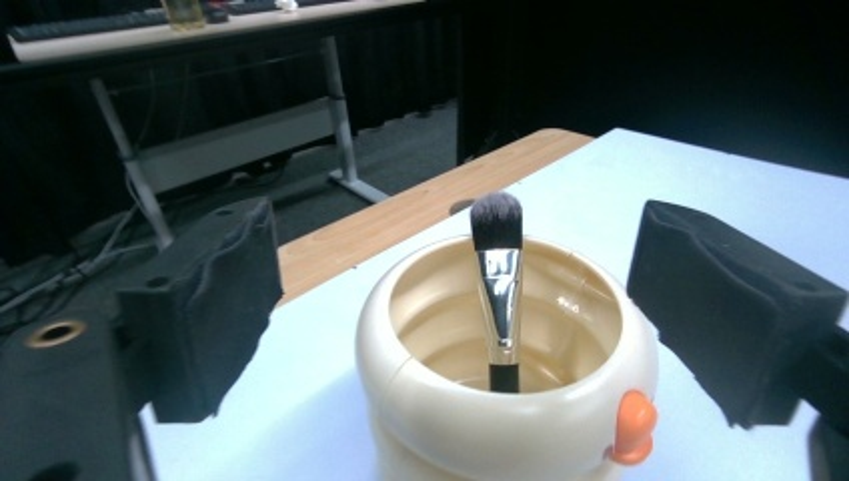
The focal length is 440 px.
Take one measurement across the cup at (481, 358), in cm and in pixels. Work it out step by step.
Physical span ≈ 9.4 cm
Edge pixels: (357, 358), (655, 358)
Span in pixels = 655 - 357 = 298 px
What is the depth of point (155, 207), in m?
1.360
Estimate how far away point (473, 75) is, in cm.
132.4
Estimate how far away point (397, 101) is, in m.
2.461
